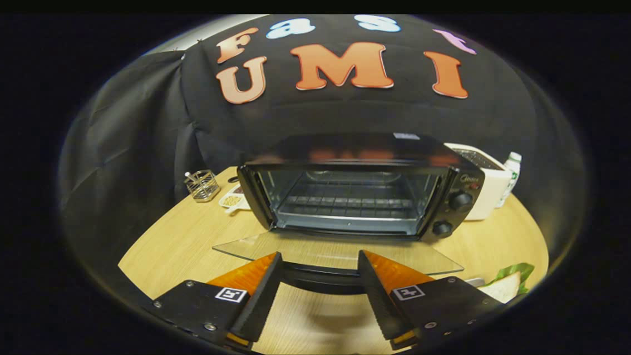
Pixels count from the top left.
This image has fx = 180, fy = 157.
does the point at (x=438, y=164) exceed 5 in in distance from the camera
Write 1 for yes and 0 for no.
1
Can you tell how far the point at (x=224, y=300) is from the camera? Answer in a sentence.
It's roughly 2.4 in from the lens.
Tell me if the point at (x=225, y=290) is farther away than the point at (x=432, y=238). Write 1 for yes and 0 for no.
0
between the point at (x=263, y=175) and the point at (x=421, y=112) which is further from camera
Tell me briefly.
the point at (x=421, y=112)
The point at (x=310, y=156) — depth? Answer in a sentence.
Its depth is about 10.3 in.
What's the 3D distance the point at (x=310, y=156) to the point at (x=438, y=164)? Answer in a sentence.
That's roughly 6.9 in.
